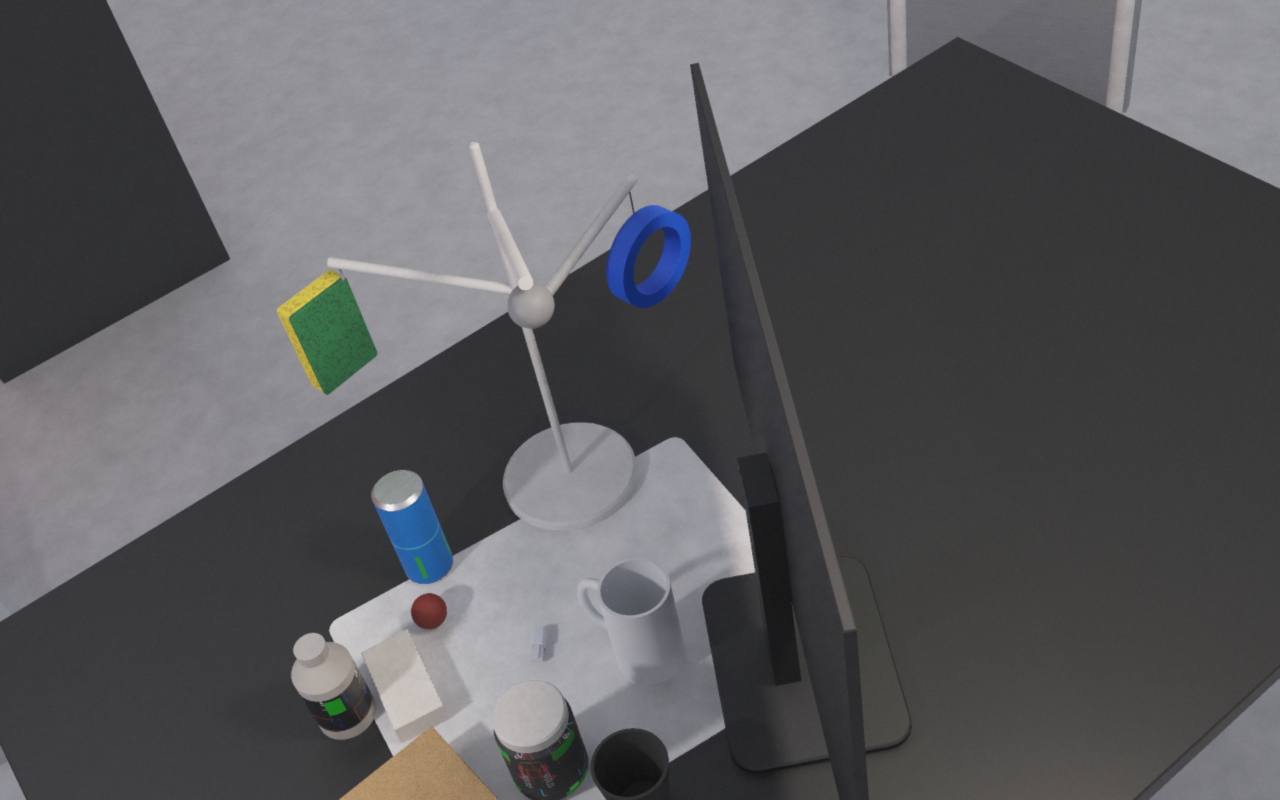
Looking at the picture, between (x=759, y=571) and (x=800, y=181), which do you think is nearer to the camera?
(x=759, y=571)

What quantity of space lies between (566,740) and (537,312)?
15.06 inches

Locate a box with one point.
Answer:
(404,686)

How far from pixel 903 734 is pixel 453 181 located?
94.40 inches

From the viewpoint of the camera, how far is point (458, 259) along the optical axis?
3.184 m

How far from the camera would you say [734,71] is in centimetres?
353.9

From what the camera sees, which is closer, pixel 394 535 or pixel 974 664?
pixel 974 664

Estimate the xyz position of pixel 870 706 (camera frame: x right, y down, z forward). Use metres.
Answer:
(0.214, 0.285, 1.287)

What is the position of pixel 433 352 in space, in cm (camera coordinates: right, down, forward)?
(-44.4, -10.2, 297.8)

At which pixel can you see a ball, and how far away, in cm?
[428,611], 141.2 cm

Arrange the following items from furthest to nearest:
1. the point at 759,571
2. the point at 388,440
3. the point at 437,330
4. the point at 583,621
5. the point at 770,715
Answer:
the point at 437,330 → the point at 388,440 → the point at 583,621 → the point at 770,715 → the point at 759,571

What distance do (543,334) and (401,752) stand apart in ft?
1.981

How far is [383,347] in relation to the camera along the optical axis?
3014 mm

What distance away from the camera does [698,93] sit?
1.171 meters

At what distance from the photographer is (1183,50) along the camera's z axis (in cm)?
331.0

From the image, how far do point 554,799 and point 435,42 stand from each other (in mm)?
2969

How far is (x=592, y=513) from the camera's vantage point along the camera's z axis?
4.899 feet

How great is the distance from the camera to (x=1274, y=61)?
3.227 m

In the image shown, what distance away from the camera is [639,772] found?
4.158ft
